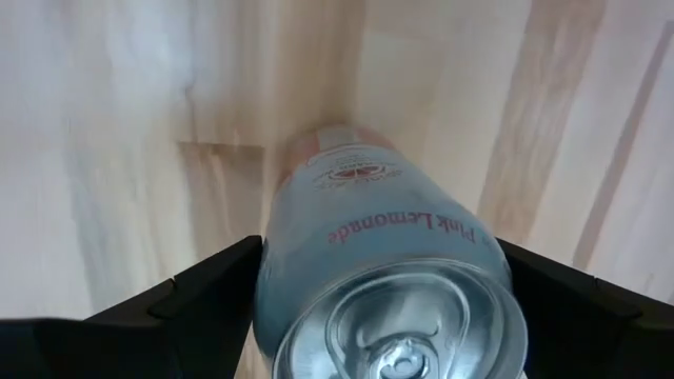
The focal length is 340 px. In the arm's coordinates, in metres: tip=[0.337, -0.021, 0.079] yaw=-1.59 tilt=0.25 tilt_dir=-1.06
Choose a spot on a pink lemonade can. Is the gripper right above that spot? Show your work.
Pink lemonade can: at (384, 253)
Going straight down, the gripper lands at: (371, 252)
Gap right in the image ≈ -0.009 m (measured in the arm's xy plane; from this camera angle, the point appears right of the landing spot)
Gap up in the image ≈ 0.016 m
Image right, in the arm's axes = (cos(yaw), sin(yaw)) = (cos(-1.59), sin(-1.59)) = (-0.019, -1.000)
Image up, in the arm's axes = (-sin(yaw), cos(yaw)) = (1.000, -0.019)
Move = gap right * image right + gap up * image up = -0.009 * (-0.019, -1.000) + 0.016 * (1.000, -0.019) = (0.016, 0.009) m
New position = tip + move = (0.337, -0.021) + (0.016, 0.009) = (0.353, -0.012) m
Distance to move = sqrt(0.016^2 + 0.009^2) = 0.018 m
Lined up (within 0.02 m)? 0.018 < 0.02, so yes
